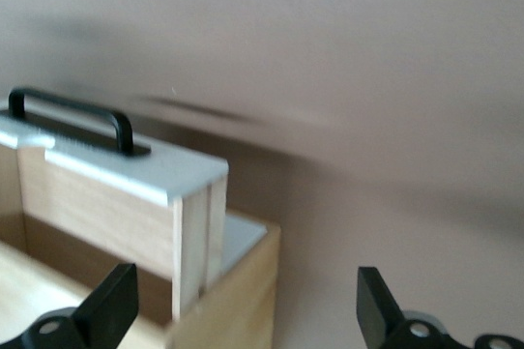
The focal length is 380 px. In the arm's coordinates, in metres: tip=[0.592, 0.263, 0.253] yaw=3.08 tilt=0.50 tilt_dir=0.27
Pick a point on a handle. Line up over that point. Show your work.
Handle: pixel (116, 119)
Spot straight below the gripper: (375, 135)
Gap right in the image ≈ -0.182 m
Gap up in the image ≈ 0.034 m
Image right, in the arm's axes = (cos(yaw), sin(yaw)) = (cos(3.08), sin(3.08)) = (-0.998, 0.062)
Image up, in the arm's axes = (-sin(yaw), cos(yaw)) = (-0.062, -0.998)
Move = gap right × image right + gap up × image up = -0.182 × (-0.998, 0.062) + 0.034 × (-0.062, -0.998) = (0.180, -0.045) m
New position = tip + move = (0.592, 0.263) + (0.180, -0.045) = (0.772, 0.218) m
Distance to move = √(0.180² + (-0.045)²) = 0.186 m
Lined up to begin with (within 0.02 m)? 0.186 ≥ 0.02, so no
